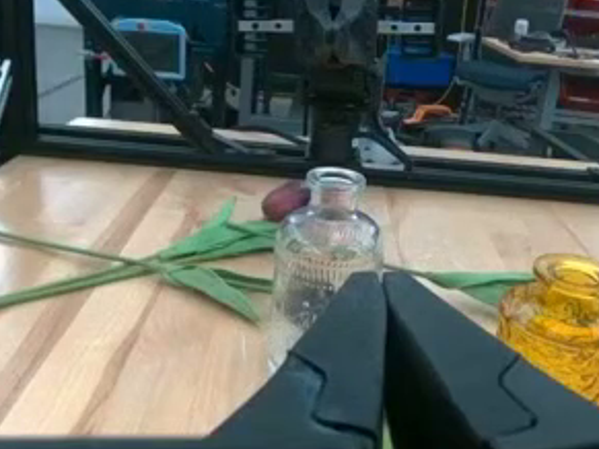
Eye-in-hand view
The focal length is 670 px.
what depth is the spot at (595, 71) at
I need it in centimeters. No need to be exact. About 285 cm
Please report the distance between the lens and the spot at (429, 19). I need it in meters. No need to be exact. About 0.58 m
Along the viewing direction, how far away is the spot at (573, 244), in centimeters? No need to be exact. About 63 cm
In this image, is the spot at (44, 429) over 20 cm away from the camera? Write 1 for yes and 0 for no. 1
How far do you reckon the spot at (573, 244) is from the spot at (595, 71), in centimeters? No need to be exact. About 255 cm
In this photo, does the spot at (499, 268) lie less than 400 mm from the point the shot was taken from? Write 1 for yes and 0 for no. 0
